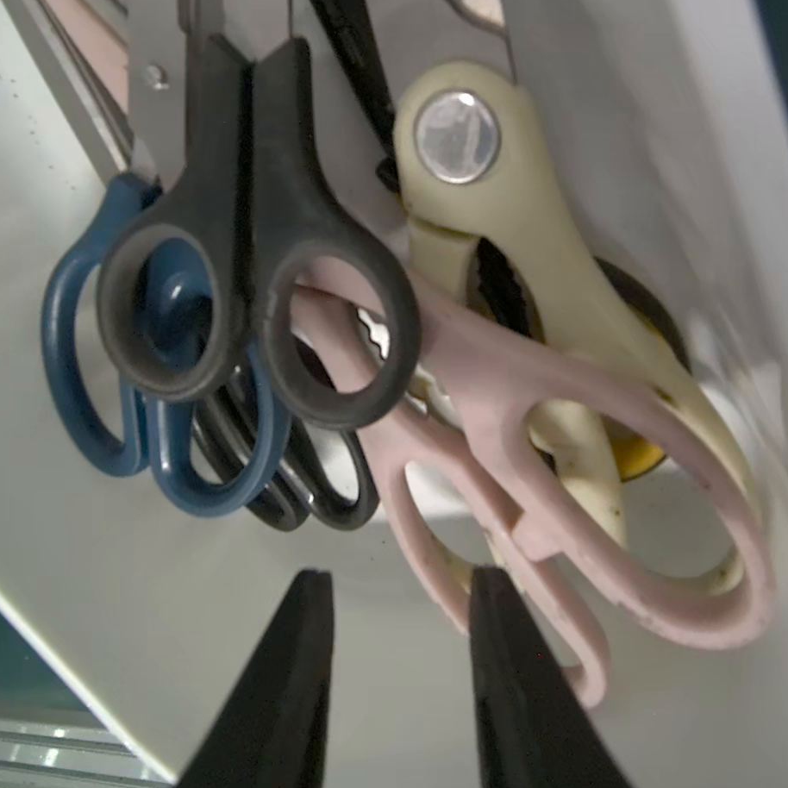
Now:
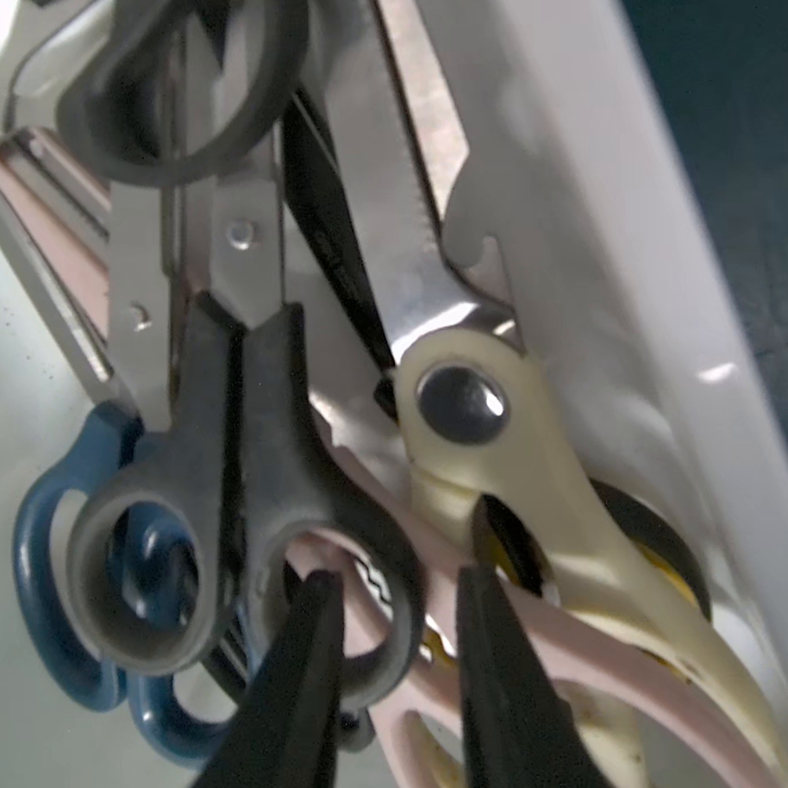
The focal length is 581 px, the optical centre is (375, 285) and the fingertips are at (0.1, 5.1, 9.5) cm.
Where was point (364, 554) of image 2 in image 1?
[363, 290]
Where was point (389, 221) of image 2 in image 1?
out of view
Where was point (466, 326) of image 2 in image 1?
[462, 57]
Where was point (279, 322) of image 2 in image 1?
[287, 51]
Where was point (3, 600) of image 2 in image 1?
[32, 382]
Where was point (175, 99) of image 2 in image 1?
out of view
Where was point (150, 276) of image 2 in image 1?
[167, 36]
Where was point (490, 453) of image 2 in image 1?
[485, 191]
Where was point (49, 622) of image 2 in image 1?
[74, 397]
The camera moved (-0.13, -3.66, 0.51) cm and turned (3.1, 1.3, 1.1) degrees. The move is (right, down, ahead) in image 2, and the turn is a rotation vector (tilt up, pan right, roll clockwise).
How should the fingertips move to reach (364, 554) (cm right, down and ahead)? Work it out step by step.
Match in image 1: (363, 290)
Lens distortion: small
With the camera's turn undone = (363, 290) rotated by (-3.1, -1.3, -1.1) degrees = (350, 322)
Shift in y = 322 - 554 = -232 px
Pixels from centre = 322 - 285 = 37 px
Depth = (focal length · move down - pixels from centre · move ahead) / shift = (581 · (-3.66) - 37 · 0.51) / (-232) = (-2126.46 - 18.87) / (-232) = -2145.33 / (-232) = 9.2 cm
Right of the camera ≈ -0.2 cm
Down from the camera ≈ 4.0 cm
From the fingertips = (right, down, depth) - fingertips = (-0.2, 4.0, 9.2) - (0.1, 5.1, 9.5) = (-0.3, -1.1, -0.3) cm
If I closed now, would that point be between the fingertips? maybe
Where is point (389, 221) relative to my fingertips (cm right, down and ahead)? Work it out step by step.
Match in image 1: out of view, so can't triangulate
Estimated depth ≈ 9.2 cm
Right of the camera = (x - centre x) · depth / focal length = (389 - 375) · 9.2 / 581 = 0.2 cm
Down from the camera = (y - centre y) · depth / focal length = (221 - 285) · 9.2 / 581 = -1.0 cm
From the fingertips = (right, down, depth) - fingertips = (0.2, -1.0, 9.2) - (0.1, 5.1, 9.5) = (0.1, -6.1, -0.3) cm
If I closed now, would that point be between the fingertips? no
